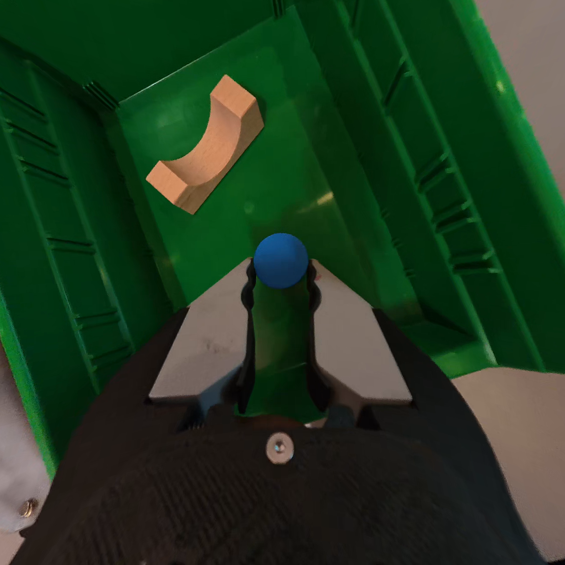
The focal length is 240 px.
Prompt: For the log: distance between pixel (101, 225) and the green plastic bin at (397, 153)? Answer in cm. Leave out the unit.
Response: 19.4

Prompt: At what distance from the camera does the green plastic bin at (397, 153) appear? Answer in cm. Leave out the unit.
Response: 13.0

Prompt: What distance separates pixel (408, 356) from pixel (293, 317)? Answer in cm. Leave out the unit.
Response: 11.7

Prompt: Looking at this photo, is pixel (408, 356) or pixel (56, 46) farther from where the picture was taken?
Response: pixel (56, 46)

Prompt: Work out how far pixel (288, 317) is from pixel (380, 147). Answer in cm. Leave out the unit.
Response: 13.1

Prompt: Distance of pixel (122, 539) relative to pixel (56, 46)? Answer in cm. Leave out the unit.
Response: 26.2

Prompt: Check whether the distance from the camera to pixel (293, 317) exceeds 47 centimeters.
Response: No

